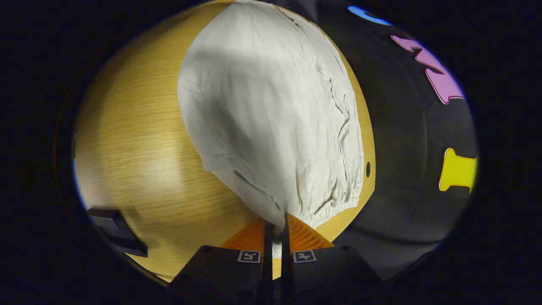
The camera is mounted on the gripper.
Q: Which is nearer in depth, the trousers located at 271,114 or point 371,179?
a) the trousers located at 271,114
b) point 371,179
A: a)
Q: What is the range offset of point 377,90 behind point 324,104?
a) 0.198 meters
b) 0.596 meters
c) 0.344 meters
A: a)
Q: How far is point 233,98 from me, looking through this camera?
a) 0.247 meters
b) 1.172 meters
c) 0.538 meters
d) 0.113 meters
A: d)
Q: Of the two, point 267,55 and point 231,204, which one is farther back?
a) point 231,204
b) point 267,55
A: b)
Q: How far off is point 240,133 from whoever took this picture?
a) 0.119 meters
b) 0.193 meters
A: a)
